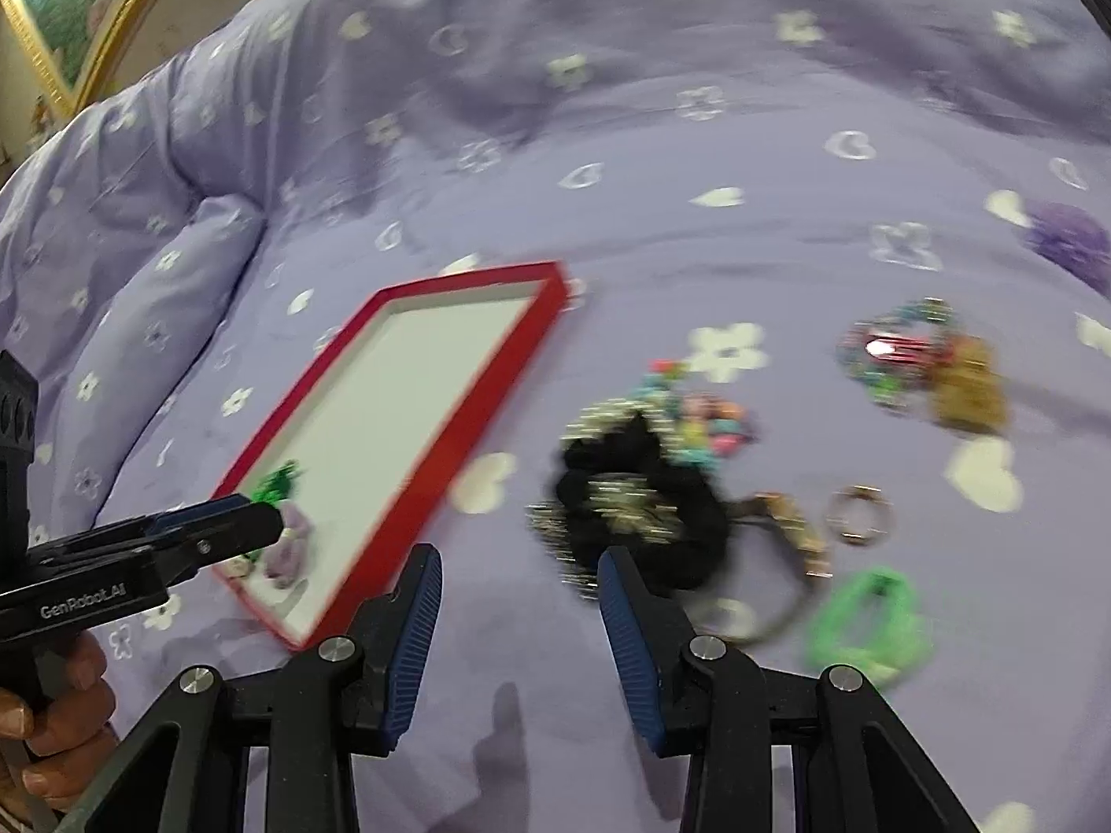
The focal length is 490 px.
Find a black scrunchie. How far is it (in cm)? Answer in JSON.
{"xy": [688, 561], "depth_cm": 15.0}
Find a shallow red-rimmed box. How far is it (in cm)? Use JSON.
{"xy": [421, 370], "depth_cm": 36.5}
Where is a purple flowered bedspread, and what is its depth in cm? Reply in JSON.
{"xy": [770, 121], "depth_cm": 31.9}
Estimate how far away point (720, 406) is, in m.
0.210
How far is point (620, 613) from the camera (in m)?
0.098
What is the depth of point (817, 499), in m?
0.166
